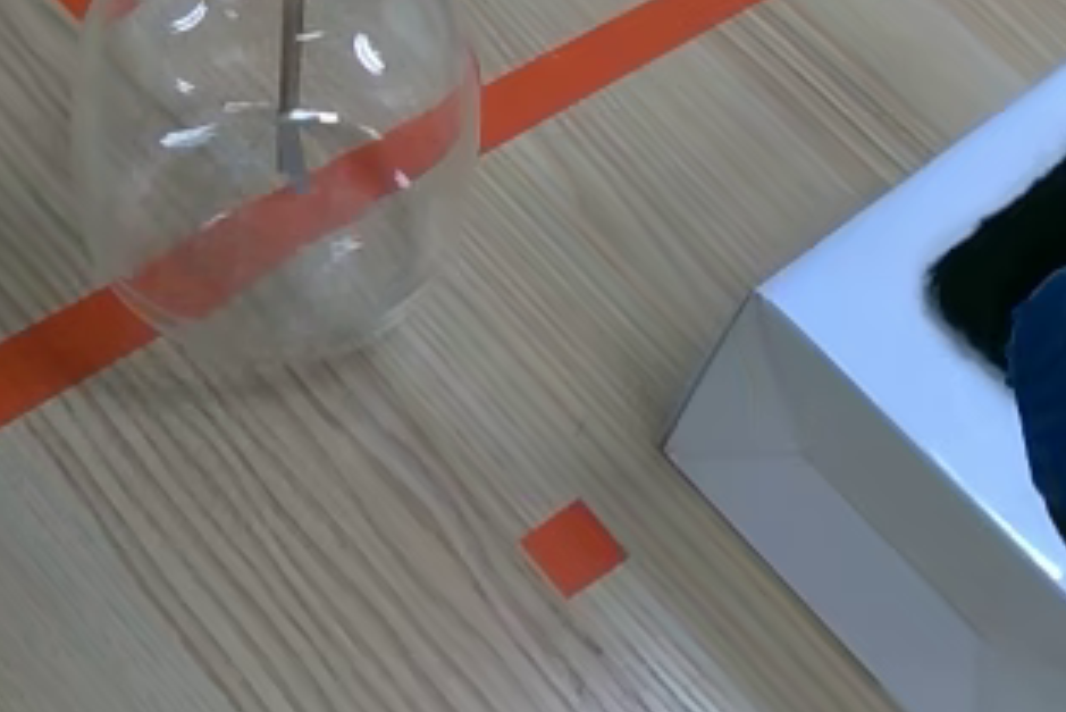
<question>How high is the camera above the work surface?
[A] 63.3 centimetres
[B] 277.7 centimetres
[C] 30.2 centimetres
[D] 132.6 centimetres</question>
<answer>C</answer>
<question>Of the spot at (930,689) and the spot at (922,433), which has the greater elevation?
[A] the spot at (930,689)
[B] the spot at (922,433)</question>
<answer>B</answer>
